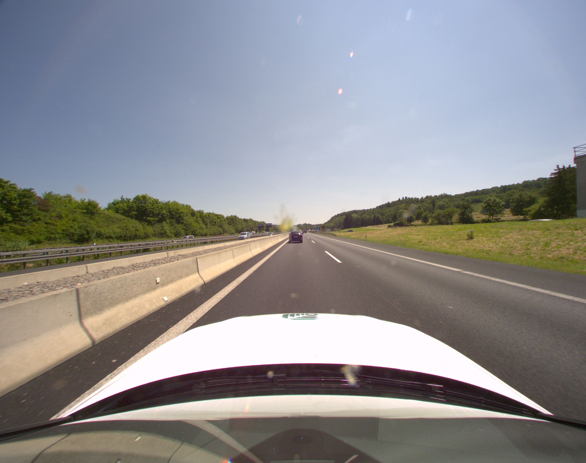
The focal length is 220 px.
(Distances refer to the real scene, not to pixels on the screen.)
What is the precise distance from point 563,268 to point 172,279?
42.6 feet

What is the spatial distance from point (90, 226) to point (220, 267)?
5679 cm

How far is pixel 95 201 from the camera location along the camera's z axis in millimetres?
56906

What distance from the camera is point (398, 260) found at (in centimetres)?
1063

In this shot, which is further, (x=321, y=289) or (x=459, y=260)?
(x=459, y=260)

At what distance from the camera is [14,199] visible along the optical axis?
36.4 meters

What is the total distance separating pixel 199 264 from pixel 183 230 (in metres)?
80.1

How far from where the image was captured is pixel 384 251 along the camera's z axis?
1496 centimetres

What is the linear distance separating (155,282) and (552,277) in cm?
1081

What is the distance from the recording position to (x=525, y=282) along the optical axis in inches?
236

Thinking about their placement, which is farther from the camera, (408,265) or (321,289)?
(408,265)

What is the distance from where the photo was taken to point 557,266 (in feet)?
27.7

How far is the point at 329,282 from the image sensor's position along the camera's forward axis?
6433 mm

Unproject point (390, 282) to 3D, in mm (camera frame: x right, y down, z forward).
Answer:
(2661, 1488, 6277)

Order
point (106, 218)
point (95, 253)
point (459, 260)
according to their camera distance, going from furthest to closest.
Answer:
point (106, 218), point (95, 253), point (459, 260)

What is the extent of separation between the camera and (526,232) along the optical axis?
16013mm

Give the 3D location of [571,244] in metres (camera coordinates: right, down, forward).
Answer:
(14.41, 0.75, 11.50)

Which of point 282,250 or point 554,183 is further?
point 554,183

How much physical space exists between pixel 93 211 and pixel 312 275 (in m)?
63.7

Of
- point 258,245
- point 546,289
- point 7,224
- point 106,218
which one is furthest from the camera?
point 106,218

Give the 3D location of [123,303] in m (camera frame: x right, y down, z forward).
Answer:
(-2.97, 1.24, 3.76)

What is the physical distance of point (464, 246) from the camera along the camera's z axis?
55.9 feet

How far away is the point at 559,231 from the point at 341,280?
56.5 feet
